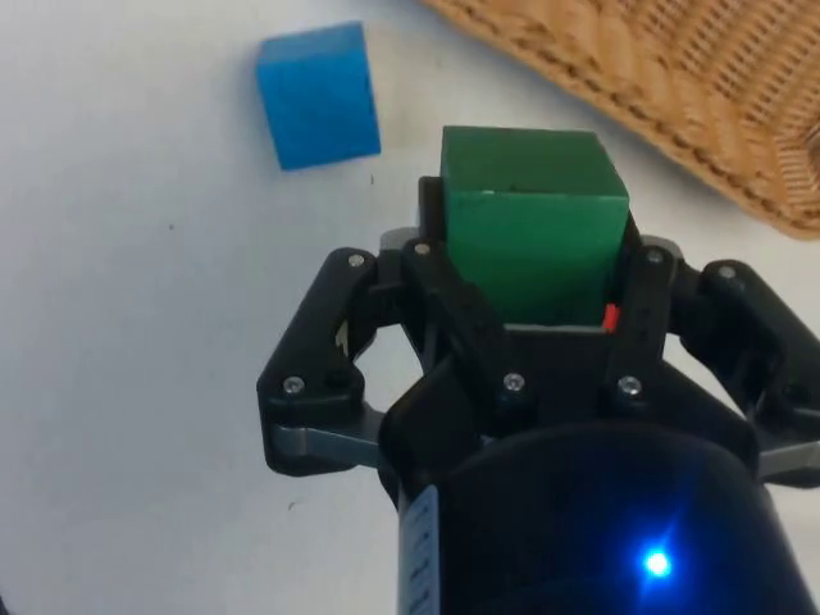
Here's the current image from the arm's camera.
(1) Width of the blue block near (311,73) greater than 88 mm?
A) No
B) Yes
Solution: A
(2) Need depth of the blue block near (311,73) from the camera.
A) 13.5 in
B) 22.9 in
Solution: A
